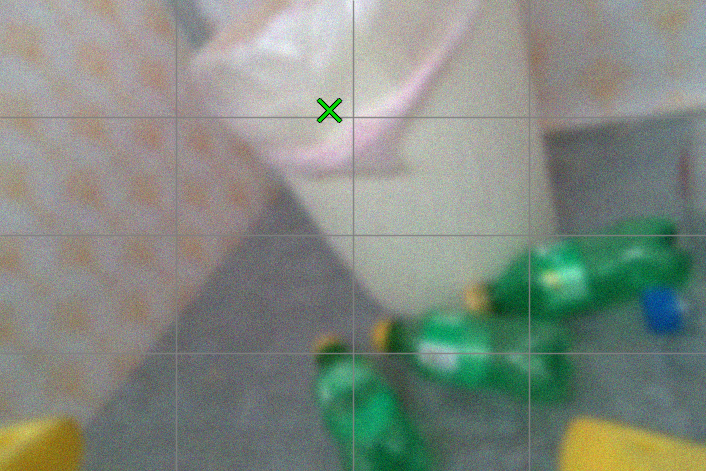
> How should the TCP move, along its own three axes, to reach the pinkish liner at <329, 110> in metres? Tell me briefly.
To get to the pinkish liner at <329, 110>: 0.00 metres right, 0.03 metres up and 0.26 metres forward.
